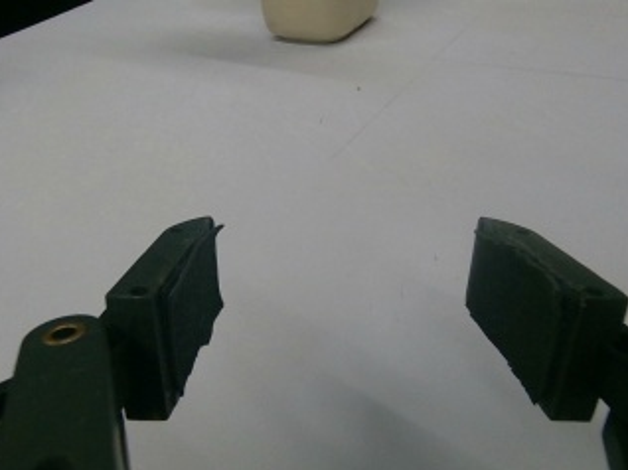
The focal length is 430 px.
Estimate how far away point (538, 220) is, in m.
0.176
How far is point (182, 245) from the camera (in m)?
0.086
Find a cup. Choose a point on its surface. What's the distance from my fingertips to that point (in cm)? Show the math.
Where the fingertips would meet: at (343, 261), depth ≈ 11.2 cm
Cup: at (318, 20), depth ≈ 32.5 cm
Forward = object depth − fingertip depth = 32.5 − 11.2 = 21.3 cm
Right of the fingertips ≈ -0.2 cm
Down from the fingertips ≈ -17.1 cm
Straight-line distance = √(forward² + right² + down²) = √(21.3² + (-0.2)² + (-17.1)²) = 27.3 cm
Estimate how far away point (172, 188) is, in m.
0.231
